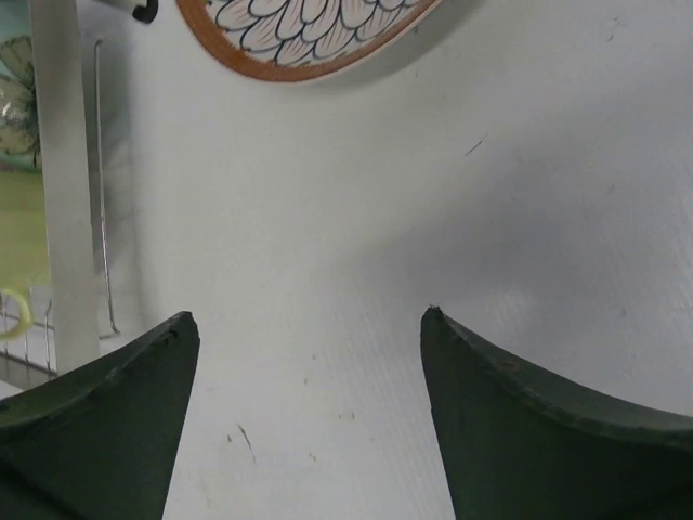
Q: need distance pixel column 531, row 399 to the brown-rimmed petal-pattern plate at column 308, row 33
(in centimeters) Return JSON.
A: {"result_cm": 22.0}
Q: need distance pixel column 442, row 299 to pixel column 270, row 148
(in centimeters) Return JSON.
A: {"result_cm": 13.4}
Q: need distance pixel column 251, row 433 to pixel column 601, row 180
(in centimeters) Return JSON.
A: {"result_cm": 24.8}
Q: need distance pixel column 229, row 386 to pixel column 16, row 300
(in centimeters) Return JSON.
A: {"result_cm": 16.9}
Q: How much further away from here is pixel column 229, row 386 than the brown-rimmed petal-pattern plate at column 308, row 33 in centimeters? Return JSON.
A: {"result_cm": 7.1}
